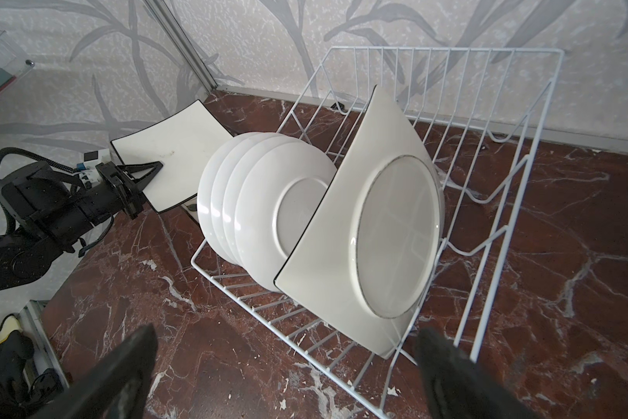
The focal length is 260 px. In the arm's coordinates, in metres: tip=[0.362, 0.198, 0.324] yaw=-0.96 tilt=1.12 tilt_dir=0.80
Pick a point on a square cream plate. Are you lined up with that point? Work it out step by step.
Square cream plate: at (357, 269)
Going straight down, the gripper lands at: (364, 369)
Gap right in the picture ≈ 0.020 m (measured in the arm's xy plane; from this camera angle, the point appears left of the landing spot)
Gap up in the picture ≈ 0.064 m
Picture right, in the arm's axes = (cos(yaw), sin(yaw)) = (cos(-0.96), sin(-0.96)) = (0.574, -0.819)
Picture up, in the arm's axes = (-sin(yaw), cos(yaw)) = (0.819, 0.574)
Move = gap right × picture right + gap up × picture up = 0.020 × (0.574, -0.819) + 0.064 × (0.819, 0.574) = (0.064, 0.020) m
Goal = tip + move = (0.362, 0.198) + (0.064, 0.020) = (0.426, 0.218) m
Distance to move = √(0.064² + 0.020²) = 0.067 m
Lined up (within 0.02 m)? 0.067 ≥ 0.02, so no
